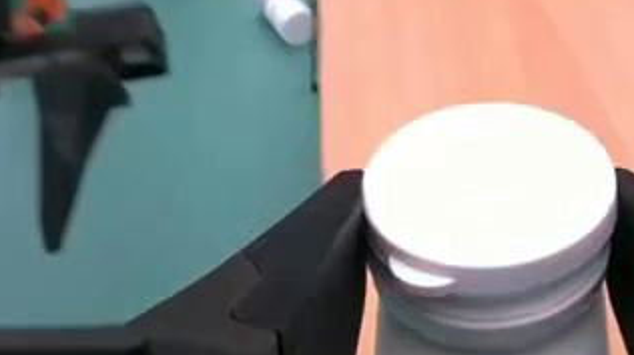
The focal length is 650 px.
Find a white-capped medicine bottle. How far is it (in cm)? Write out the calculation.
Position in the image: (488, 197)
Opposite edges: (370, 271), (604, 271)
Size in pixels = 604 - 370 = 234 px
True size: about 3.2 cm
Distance = focal length * true size / size in pixels = 650 * 3.2 / 234 = 8.9 cm
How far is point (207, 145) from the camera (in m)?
0.447
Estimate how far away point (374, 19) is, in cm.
31.7
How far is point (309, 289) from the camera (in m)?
0.068
